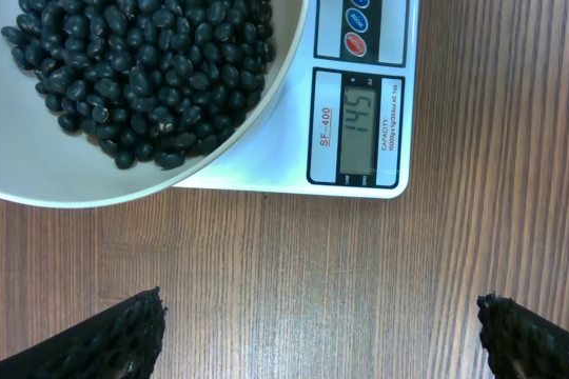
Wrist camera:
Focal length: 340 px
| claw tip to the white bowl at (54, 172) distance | 13 centimetres |
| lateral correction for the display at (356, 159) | Right |
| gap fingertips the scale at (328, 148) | 12 centimetres |
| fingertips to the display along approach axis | 12 centimetres |
